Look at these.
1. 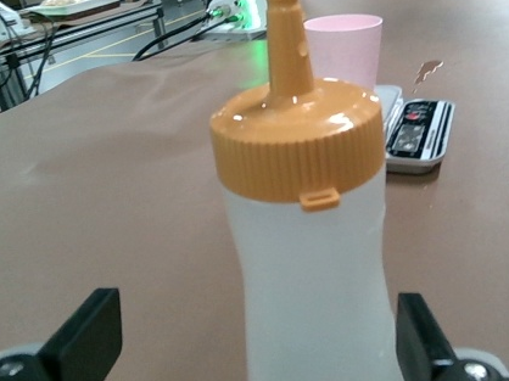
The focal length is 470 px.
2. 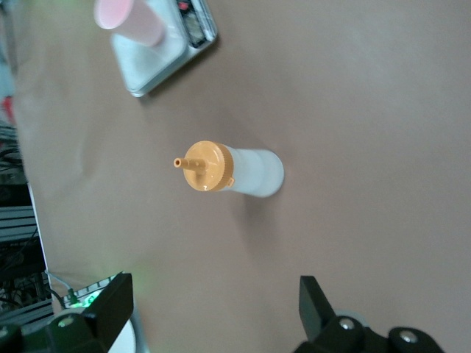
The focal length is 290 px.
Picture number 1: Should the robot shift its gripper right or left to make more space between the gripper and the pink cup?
Left.

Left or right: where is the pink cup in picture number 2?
Left.

